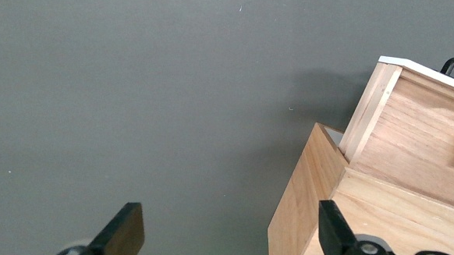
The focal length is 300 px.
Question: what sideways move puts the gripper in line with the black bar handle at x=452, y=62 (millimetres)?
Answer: Right by 280 mm.

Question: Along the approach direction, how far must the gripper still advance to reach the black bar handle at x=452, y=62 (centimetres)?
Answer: ~24.8 cm.

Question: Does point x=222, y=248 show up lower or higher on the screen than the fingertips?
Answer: Lower.

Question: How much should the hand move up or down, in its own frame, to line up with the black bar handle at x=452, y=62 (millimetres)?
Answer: Up by 100 mm.

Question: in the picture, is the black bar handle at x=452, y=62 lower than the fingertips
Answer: No.

